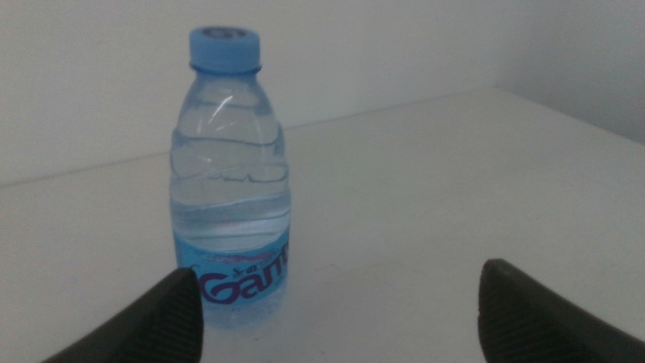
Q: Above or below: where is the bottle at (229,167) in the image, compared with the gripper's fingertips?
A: Above.
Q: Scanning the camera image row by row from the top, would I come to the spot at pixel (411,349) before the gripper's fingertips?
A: No.
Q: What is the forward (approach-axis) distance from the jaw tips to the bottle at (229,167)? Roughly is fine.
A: About 9 centimeters.
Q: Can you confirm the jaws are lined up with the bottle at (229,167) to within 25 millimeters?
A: No.
